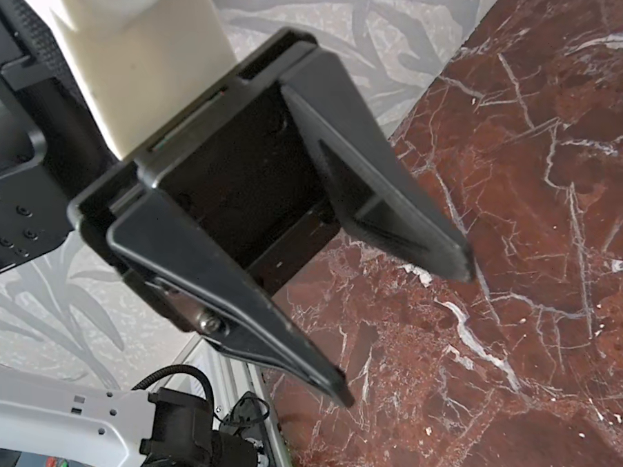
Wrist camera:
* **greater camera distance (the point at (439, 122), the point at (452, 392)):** the point at (439, 122)
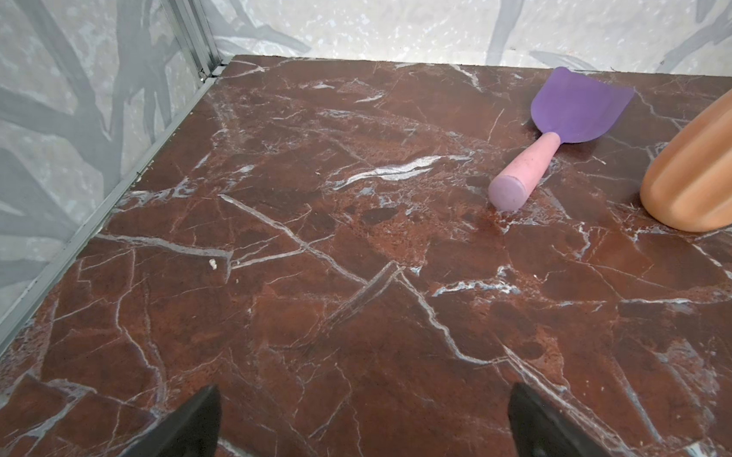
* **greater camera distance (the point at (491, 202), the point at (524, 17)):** the point at (524, 17)
